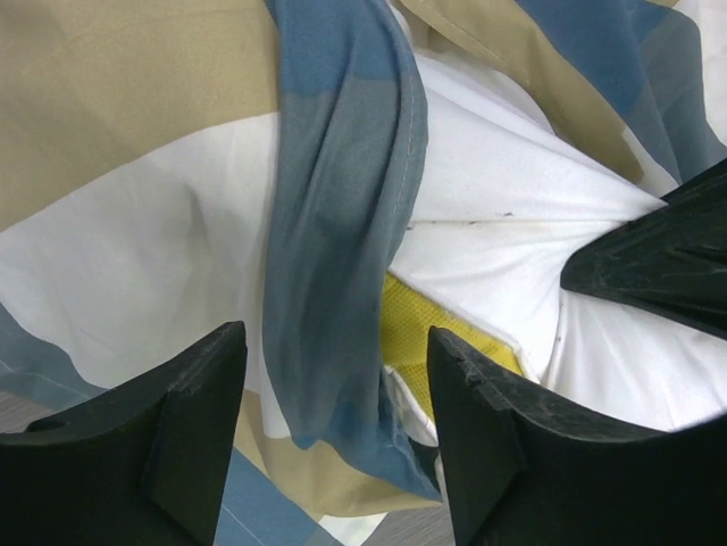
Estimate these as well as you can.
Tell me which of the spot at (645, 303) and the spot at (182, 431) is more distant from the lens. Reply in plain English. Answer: Looks like the spot at (645, 303).
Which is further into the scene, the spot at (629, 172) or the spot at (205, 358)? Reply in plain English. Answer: That would be the spot at (629, 172).
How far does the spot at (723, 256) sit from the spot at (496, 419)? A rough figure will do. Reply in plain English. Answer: Best guess: 12 cm.
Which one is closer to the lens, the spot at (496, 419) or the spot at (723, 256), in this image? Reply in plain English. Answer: The spot at (496, 419) is the nearer one.
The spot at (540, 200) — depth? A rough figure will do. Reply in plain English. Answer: Maybe 16 cm.
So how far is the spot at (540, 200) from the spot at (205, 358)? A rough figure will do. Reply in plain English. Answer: roughly 11 cm
